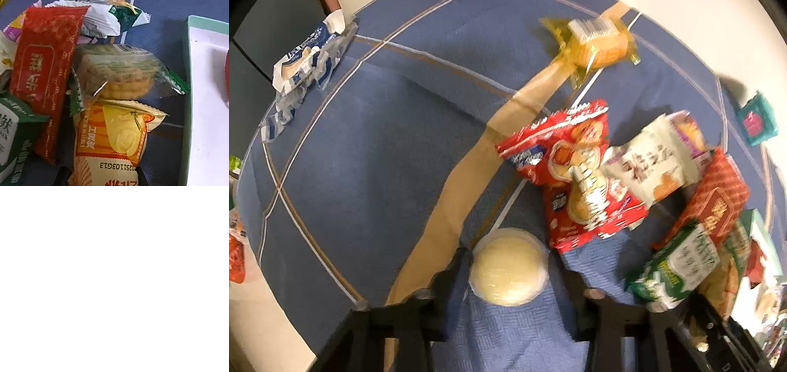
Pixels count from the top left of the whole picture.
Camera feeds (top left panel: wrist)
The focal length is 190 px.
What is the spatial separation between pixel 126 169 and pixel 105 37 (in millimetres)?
90

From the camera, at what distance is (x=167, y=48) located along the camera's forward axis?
0.530ft

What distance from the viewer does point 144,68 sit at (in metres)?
0.112

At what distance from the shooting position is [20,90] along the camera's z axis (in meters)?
0.127

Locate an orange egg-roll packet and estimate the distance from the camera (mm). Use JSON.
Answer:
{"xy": [110, 170], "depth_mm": 87}

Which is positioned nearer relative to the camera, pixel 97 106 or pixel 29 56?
pixel 97 106

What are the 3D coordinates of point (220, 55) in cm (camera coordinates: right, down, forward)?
(10.0, -3.9, 15.4)

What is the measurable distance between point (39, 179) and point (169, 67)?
0.140 m

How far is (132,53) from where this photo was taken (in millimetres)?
120

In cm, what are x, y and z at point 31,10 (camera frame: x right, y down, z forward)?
(-6.4, -7.0, 13.1)

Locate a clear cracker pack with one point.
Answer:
[119,76]

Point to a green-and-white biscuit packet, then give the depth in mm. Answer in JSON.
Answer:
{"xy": [1, 139], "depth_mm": 99}

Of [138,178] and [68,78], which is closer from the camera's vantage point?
[138,178]

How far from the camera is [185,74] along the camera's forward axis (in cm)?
15.1

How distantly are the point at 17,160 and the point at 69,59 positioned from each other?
0.245 feet

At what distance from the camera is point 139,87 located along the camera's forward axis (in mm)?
110

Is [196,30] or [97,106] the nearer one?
[97,106]

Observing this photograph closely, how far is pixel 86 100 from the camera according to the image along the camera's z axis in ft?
0.341

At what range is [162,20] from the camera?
175 mm

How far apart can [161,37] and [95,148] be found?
0.122 metres
